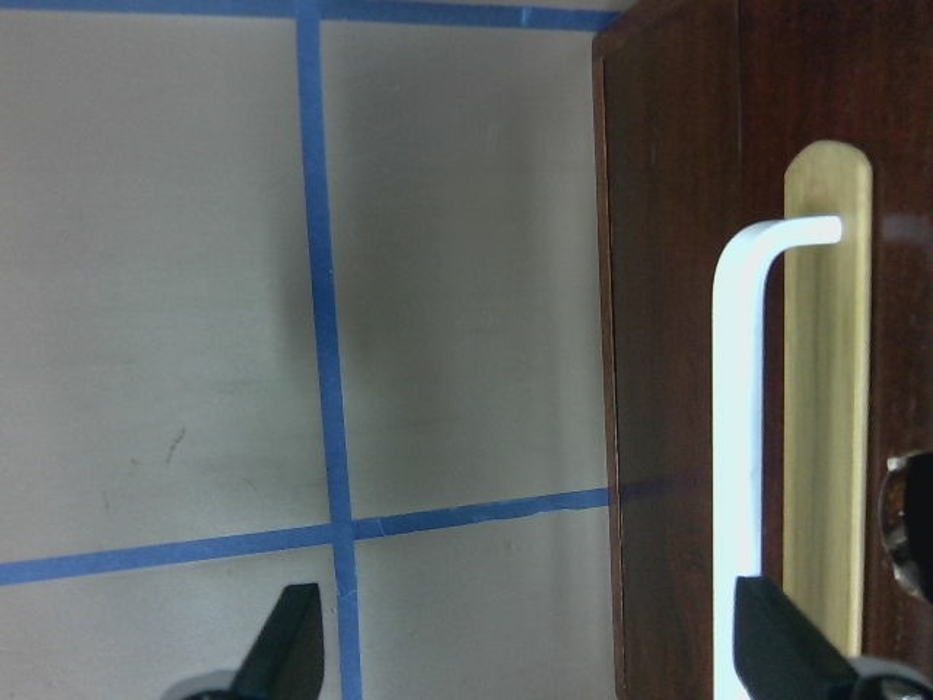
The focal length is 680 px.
end effector to the white handle axial ... 1.0 inches.
left or right from the gripper to the white handle ... Right.
vertical fingertip jog to the white handle in wrist frame ... Up by 3.2 inches.
